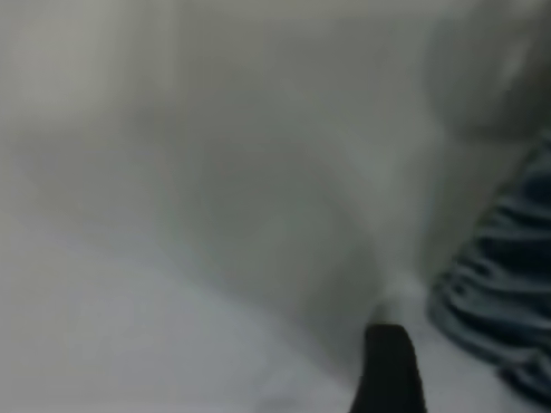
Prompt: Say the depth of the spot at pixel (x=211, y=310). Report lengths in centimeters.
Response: Roughly 12 centimeters.

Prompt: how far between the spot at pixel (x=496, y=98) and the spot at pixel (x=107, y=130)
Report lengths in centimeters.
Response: Roughly 6 centimeters.

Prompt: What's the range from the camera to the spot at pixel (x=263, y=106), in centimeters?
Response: Roughly 11 centimeters.

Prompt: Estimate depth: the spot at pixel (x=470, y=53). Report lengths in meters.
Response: Roughly 0.11 meters.

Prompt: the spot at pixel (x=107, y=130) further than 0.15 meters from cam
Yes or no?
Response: No.

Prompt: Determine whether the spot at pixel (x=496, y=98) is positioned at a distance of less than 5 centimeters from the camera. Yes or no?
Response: No.

